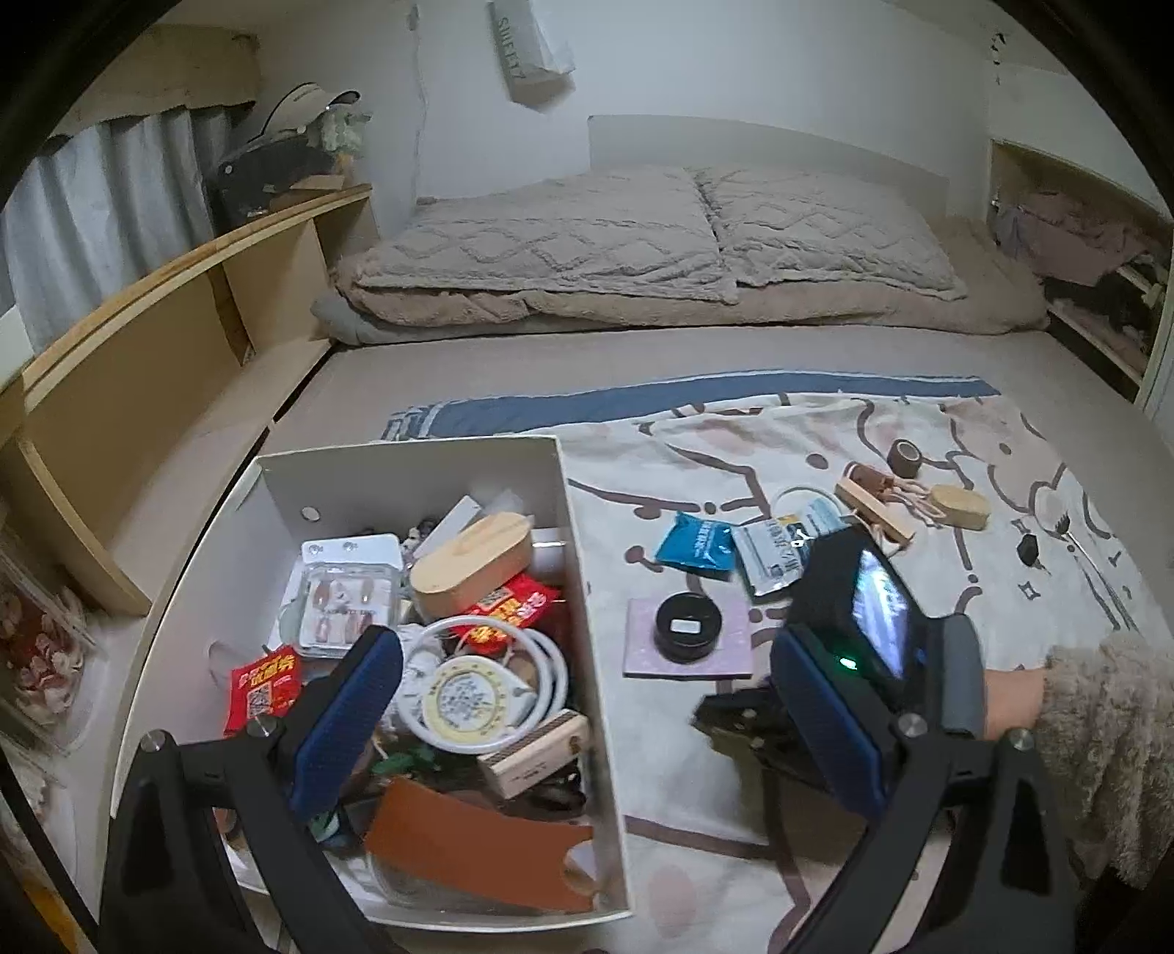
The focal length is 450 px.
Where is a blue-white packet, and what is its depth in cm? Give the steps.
Pixel: (698, 544)
Edges: (666, 536), (734, 553)
Apparent span = sqrt((734 - 666)^2 + (553 - 536)^2) = 70 px
Real span ≈ 6.0 cm
Depth = focal length * real span / apparent span = 450 * 6.0 / 70 = 38.6 cm
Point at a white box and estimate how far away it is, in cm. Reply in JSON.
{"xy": [365, 488], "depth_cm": 34.3}
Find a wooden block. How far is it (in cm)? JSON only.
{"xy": [491, 551], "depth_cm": 28.5}
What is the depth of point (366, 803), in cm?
16.9
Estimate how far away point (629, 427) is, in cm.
47.8
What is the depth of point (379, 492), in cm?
34.7
